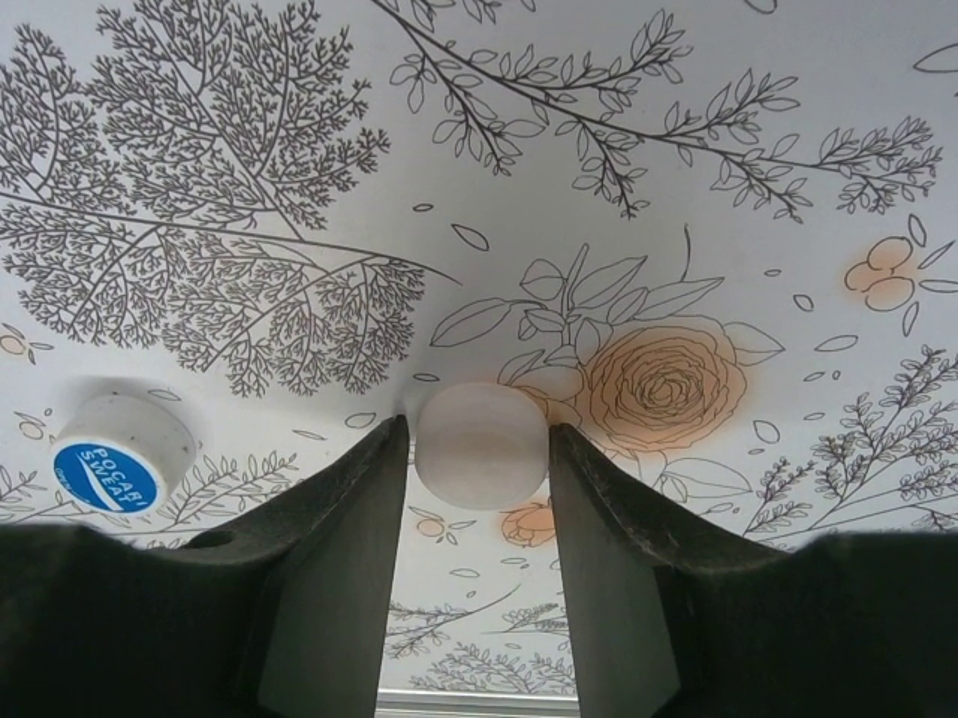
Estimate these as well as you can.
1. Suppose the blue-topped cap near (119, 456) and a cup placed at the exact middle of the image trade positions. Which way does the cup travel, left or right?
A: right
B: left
B
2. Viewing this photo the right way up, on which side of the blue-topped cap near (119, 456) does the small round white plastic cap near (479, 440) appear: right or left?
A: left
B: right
B
